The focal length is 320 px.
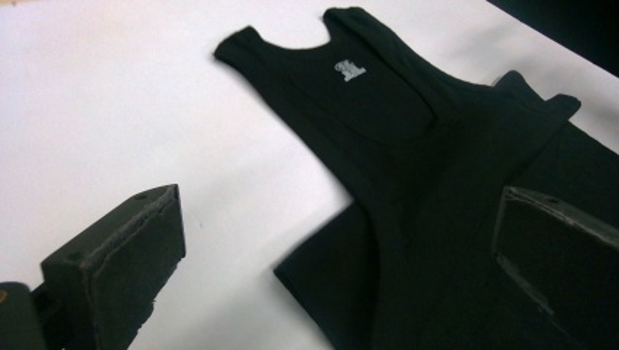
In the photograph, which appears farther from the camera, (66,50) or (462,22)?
(462,22)

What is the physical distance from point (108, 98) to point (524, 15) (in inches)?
24.62

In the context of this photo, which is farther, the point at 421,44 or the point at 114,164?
the point at 421,44

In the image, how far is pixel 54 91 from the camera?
21.5cm

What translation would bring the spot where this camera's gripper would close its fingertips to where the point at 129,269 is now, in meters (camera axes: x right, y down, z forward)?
(-0.047, 0.012, -0.049)

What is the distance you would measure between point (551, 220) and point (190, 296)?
0.157m

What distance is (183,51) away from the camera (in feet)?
0.887

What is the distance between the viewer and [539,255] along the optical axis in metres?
0.073

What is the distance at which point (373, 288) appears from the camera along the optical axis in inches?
7.38

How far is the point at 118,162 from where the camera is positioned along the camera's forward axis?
7.75 inches

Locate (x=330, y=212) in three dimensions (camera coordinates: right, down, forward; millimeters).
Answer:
(14, 25, 214)

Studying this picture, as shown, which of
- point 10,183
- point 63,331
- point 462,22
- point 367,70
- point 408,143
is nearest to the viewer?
point 63,331

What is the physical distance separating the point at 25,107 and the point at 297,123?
17.9cm

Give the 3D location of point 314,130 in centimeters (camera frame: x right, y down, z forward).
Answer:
(0.4, -3.5, 24.9)

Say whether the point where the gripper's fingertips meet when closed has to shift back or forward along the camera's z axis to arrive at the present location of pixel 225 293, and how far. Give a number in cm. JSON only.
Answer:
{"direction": "forward", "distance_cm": 5.5}

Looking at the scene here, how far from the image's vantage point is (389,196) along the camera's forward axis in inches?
9.09

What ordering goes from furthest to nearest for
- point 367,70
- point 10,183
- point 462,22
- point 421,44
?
1. point 462,22
2. point 421,44
3. point 367,70
4. point 10,183

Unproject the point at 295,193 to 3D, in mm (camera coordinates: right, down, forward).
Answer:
(-10, 12, 215)

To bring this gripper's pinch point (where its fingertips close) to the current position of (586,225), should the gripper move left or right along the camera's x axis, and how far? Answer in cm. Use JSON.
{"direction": "right", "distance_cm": 4.8}

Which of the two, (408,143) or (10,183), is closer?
(10,183)

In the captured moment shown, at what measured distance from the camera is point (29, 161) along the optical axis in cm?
18.3

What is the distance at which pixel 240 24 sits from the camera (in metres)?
0.315

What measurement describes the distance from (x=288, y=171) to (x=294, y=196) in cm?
2.0

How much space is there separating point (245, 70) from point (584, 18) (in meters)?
0.574

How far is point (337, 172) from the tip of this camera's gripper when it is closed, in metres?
0.119

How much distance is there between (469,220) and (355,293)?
114mm

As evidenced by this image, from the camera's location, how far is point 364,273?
19.1cm
